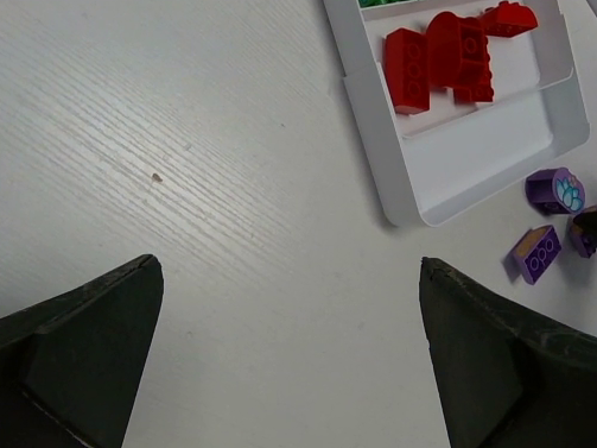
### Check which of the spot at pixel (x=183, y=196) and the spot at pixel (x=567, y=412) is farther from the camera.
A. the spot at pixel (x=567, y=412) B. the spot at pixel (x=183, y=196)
B. the spot at pixel (x=183, y=196)

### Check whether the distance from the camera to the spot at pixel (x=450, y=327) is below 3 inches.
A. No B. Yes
A. No

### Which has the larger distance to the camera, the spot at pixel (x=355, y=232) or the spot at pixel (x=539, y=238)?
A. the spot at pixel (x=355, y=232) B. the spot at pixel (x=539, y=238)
B. the spot at pixel (x=539, y=238)

